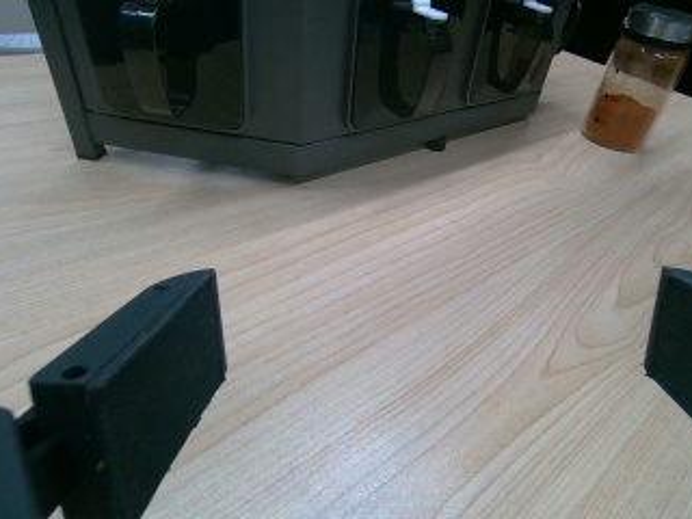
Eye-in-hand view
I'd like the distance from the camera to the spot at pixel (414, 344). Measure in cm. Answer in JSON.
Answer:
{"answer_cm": 20.6}
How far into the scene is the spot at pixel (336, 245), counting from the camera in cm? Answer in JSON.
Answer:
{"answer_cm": 25.9}
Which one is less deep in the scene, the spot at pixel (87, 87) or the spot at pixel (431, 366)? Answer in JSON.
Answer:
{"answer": "spot at pixel (431, 366)"}
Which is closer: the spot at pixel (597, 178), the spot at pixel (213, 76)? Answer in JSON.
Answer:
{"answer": "spot at pixel (213, 76)"}
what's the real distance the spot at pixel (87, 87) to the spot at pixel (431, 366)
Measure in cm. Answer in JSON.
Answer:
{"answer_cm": 24.3}
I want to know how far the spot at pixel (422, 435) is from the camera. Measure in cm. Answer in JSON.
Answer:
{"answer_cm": 17.1}
